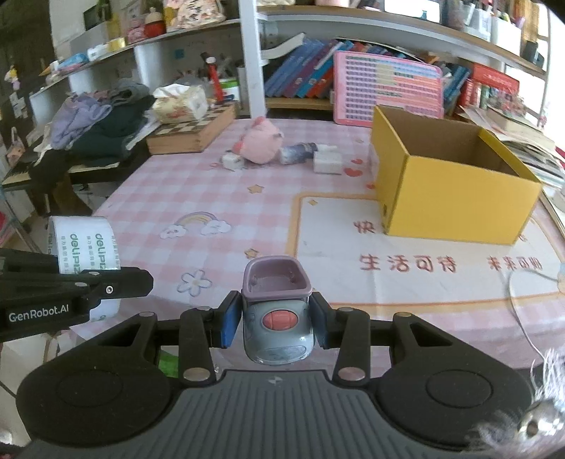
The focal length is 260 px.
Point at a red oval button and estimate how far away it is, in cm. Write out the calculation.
Position in the image: (281, 319)
Edge pixels: (262, 320), (297, 320)
Size in the image = 297 - 262 = 35 px
True size ≈ 1.6 cm
Depth = focal length * true size / size in the image = 260 * 1.6 / 35 = 11.9 cm
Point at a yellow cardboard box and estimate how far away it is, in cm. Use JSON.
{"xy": [448, 180], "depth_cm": 25.4}
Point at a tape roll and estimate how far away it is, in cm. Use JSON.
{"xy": [83, 243], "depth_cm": 13.6}
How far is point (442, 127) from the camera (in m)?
0.389
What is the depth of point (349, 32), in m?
0.654
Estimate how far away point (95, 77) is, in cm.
83.6
